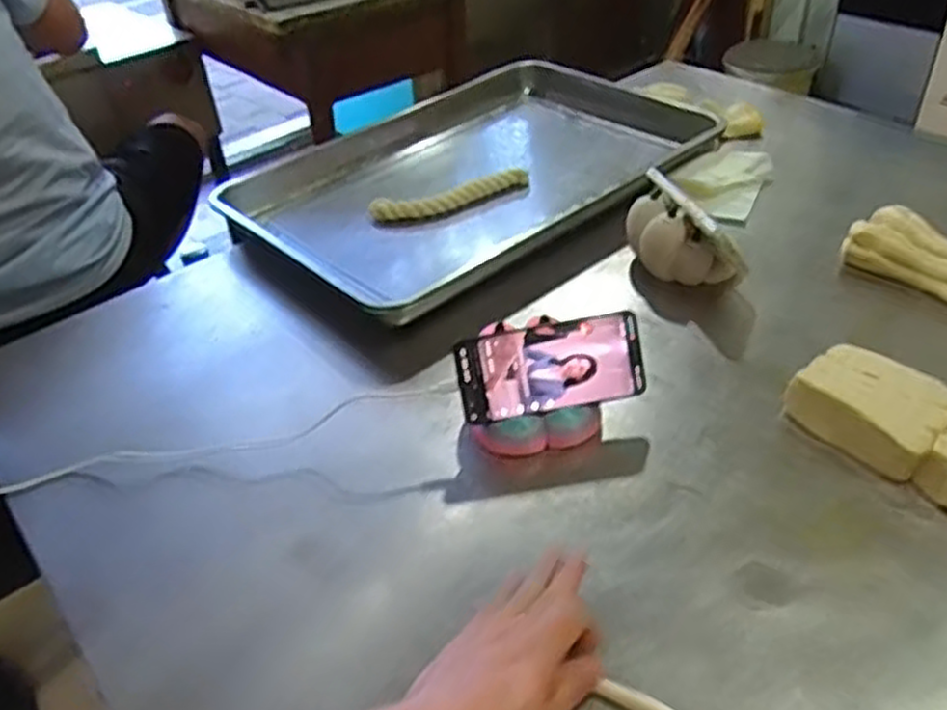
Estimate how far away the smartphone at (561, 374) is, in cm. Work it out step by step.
Opposite edges: (457, 383), (641, 351)
Real span across the line of sight ≈ 16.2 cm
Span in pixels = sqrt((641 - 457)^2 + (383 - 351)^2) = 187 px
Focal length ≈ 770 px
Depth = focal length * real span / span in pixels = 770 * 16.2 / 187 = 66.7 cm
